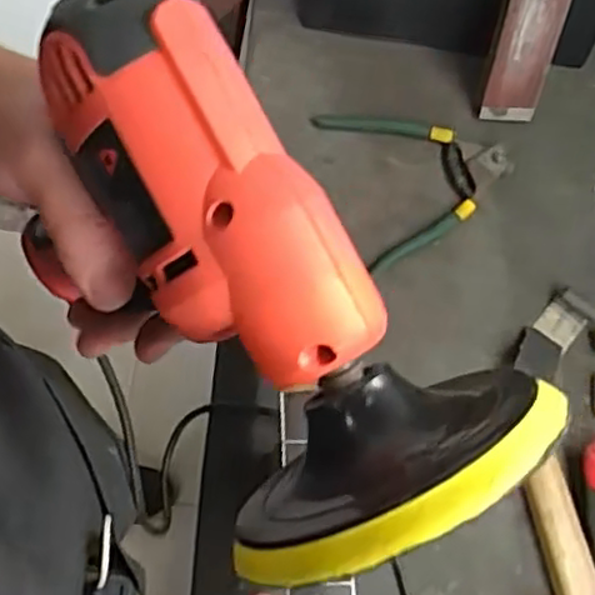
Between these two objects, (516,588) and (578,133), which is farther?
(578,133)

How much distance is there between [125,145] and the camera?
0.253 m

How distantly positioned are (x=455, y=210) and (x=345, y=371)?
51.1 centimetres

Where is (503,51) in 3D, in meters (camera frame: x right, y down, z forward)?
(0.186, -0.225, 0.720)

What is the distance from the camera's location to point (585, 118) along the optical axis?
2.579 ft

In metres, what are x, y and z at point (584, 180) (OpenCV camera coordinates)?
(0.273, -0.113, 0.763)

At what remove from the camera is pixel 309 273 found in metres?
0.247

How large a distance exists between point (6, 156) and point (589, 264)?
58.4 cm

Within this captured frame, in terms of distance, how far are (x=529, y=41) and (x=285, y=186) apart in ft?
1.761

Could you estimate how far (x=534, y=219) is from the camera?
2.480 ft

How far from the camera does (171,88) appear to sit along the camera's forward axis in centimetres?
24.9

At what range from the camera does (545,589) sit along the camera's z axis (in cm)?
67.0

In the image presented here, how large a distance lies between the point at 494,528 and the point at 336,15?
20.24 inches

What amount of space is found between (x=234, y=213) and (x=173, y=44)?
2.30 inches

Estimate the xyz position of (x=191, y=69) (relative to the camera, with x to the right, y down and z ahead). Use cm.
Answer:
(-3.5, -7.4, 25.2)

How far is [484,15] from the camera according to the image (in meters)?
0.743

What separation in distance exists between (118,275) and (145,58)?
0.088 m

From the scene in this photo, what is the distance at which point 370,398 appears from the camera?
256mm

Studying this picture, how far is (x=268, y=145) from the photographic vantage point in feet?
0.845
